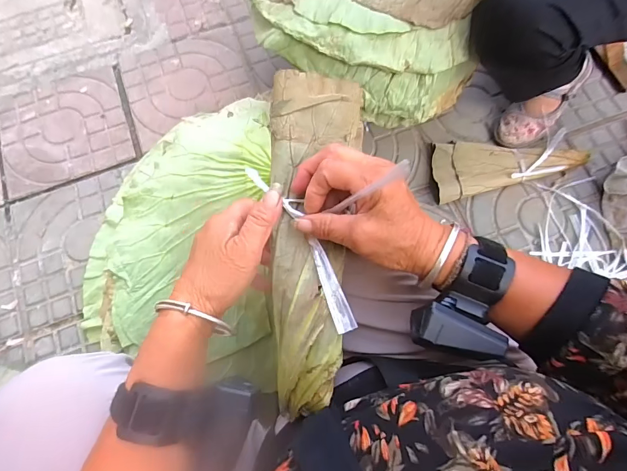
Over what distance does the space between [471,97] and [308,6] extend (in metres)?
0.457

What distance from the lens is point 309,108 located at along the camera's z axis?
337 millimetres

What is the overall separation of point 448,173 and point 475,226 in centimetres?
12.2

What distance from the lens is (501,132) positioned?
79.0cm

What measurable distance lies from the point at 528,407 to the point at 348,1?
0.556 metres

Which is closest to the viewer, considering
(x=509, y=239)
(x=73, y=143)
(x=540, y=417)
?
(x=540, y=417)

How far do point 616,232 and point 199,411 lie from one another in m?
0.812

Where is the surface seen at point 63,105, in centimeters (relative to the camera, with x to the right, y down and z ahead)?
(-59.3, -30.7, 88.8)

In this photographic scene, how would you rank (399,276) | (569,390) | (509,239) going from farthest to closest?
1. (509,239)
2. (399,276)
3. (569,390)

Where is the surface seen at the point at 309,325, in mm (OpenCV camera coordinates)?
(-3, 74, 307)

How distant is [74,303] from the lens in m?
0.749

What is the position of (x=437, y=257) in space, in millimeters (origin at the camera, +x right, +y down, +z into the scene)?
(96, 17, 287)

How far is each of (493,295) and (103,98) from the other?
957mm

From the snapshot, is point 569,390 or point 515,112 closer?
point 569,390

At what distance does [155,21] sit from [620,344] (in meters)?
1.121

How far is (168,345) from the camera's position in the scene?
0.267 metres

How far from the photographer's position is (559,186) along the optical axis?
0.761m

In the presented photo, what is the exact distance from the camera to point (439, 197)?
765mm

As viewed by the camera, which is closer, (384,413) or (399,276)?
(384,413)

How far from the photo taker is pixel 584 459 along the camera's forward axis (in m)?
0.195

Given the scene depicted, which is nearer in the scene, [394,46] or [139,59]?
[394,46]

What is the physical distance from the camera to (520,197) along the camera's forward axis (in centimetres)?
76.4

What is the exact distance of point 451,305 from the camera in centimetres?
29.1
